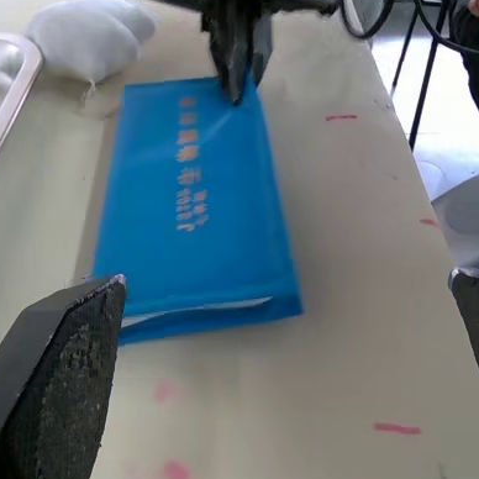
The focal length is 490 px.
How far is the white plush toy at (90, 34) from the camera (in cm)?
32.7
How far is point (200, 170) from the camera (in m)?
0.24
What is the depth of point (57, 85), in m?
0.32
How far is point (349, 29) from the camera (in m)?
0.37
